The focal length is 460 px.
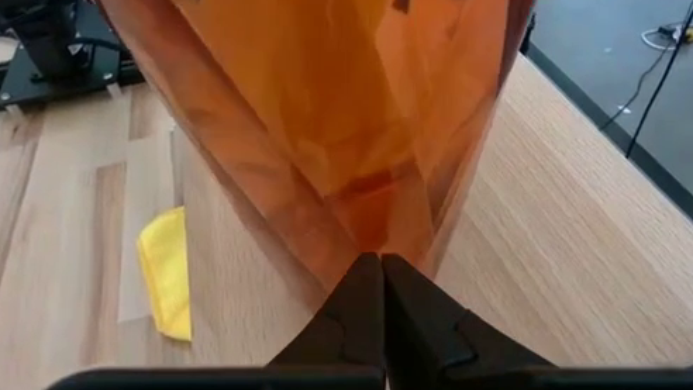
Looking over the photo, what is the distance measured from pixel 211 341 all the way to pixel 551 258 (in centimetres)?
13.1

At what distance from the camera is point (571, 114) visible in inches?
9.10

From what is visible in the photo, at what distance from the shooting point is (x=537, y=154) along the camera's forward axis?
21.6cm

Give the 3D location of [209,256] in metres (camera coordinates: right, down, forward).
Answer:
(-0.056, 0.025, 0.188)

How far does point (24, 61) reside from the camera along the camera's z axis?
51.9 centimetres

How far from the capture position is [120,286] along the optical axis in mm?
350

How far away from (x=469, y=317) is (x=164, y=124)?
1.524 feet

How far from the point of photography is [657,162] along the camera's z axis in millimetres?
1601

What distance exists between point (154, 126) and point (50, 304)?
0.678 feet

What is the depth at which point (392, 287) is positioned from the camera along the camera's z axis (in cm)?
8.7

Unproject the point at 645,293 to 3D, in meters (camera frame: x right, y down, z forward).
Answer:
(0.108, 0.036, 0.165)

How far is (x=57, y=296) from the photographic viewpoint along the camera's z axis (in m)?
0.346

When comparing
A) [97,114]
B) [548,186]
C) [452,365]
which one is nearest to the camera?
[452,365]

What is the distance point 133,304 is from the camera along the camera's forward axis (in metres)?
0.339

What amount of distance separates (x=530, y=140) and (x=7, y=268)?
1.311ft

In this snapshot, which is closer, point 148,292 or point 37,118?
point 148,292

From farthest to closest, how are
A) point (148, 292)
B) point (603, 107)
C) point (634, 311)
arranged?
point (603, 107) → point (148, 292) → point (634, 311)

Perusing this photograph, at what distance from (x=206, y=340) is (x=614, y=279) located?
151mm

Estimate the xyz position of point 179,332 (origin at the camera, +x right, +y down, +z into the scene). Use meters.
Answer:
(-0.115, 0.095, 0.314)

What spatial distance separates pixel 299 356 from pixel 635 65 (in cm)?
239.3

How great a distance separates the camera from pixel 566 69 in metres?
2.010

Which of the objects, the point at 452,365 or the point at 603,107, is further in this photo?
the point at 603,107
